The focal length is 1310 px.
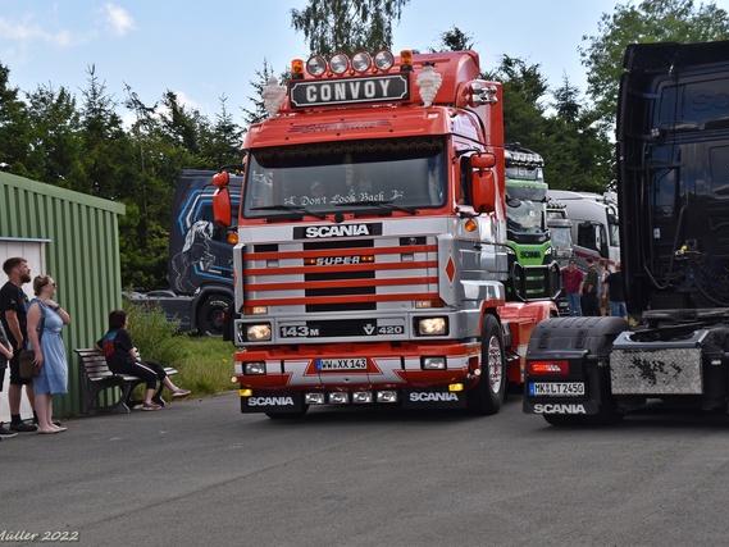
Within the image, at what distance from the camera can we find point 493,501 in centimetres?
882

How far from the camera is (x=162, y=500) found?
31.0 ft

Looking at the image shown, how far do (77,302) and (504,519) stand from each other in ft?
36.1

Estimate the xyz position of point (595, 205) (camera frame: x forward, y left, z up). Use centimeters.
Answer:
(3788, -664, 195)

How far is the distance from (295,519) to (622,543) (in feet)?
7.10

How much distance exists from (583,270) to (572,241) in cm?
123

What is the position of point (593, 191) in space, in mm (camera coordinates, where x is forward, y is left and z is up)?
(64478, -11232, 4016)

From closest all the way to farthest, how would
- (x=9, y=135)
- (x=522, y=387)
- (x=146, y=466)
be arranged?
(x=146, y=466) < (x=522, y=387) < (x=9, y=135)

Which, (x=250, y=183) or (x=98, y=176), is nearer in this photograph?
(x=250, y=183)

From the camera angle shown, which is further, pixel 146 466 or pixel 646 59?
pixel 646 59

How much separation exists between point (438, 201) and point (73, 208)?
21.2 ft

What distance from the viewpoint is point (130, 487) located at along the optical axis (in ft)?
33.5

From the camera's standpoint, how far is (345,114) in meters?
14.6

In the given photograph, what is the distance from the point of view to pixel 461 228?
46.1 ft

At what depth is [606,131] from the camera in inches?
2835

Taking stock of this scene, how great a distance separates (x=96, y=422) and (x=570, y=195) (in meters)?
24.9

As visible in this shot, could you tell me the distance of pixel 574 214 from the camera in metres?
37.9

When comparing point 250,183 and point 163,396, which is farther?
point 163,396

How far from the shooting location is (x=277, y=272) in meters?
14.1

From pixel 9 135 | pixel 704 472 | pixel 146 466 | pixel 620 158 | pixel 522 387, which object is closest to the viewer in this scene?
pixel 704 472

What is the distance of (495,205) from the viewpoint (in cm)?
1544

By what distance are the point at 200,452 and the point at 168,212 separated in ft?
116

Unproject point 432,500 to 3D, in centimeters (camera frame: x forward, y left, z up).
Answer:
(895, -46, -155)
